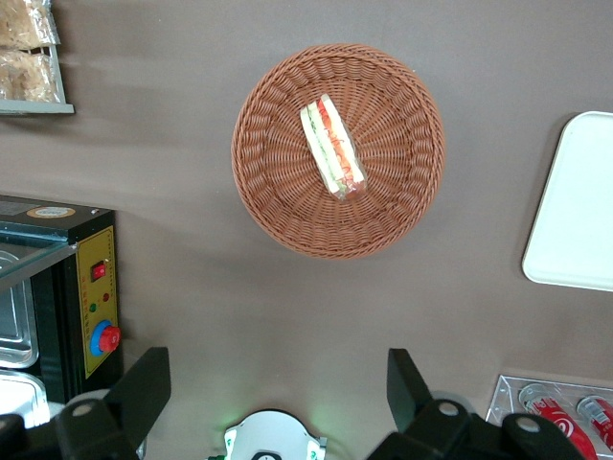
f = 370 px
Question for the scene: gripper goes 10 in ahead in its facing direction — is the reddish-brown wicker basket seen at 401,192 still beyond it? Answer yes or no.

yes

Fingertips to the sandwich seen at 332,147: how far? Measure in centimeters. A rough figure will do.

33

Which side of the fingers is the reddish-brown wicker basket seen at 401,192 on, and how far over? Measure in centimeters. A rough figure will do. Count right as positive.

15

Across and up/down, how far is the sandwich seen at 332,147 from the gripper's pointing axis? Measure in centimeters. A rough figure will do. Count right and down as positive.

(4, -11)

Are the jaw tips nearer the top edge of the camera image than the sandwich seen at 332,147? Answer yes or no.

no

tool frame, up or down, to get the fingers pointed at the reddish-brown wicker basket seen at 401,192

up

